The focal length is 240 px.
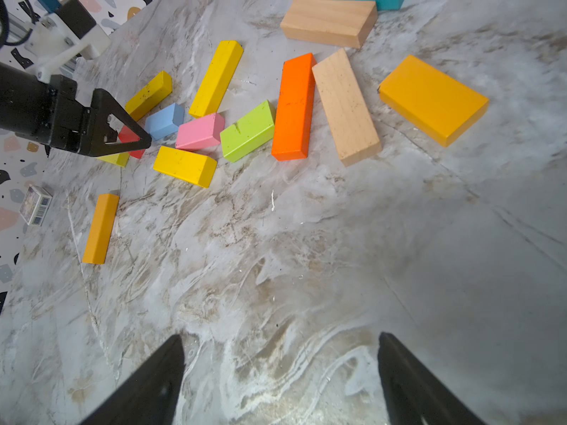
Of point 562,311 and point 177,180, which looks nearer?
point 562,311

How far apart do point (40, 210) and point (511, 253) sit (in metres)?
0.68

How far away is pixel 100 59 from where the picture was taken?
516 mm

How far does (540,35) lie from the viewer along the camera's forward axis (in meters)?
0.14

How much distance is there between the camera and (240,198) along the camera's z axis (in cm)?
23.0

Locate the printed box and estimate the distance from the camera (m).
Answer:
(35, 205), 0.455 m

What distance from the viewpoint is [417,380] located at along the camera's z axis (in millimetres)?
70

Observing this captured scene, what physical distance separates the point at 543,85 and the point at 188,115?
322mm

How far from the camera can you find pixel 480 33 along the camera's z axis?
160mm

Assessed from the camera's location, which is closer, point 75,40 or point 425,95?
point 425,95

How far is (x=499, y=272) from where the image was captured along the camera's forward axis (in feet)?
0.42

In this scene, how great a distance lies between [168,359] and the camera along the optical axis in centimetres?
8.2

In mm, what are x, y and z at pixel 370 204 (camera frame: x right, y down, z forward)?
(61, -5, 170)

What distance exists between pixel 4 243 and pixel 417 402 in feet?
2.65

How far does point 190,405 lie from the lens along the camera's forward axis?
0.20 m

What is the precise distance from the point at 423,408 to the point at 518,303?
0.10m

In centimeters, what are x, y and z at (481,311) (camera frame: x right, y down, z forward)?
(10.6, 5.0, 12.9)

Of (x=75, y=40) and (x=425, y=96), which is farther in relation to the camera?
(x=75, y=40)
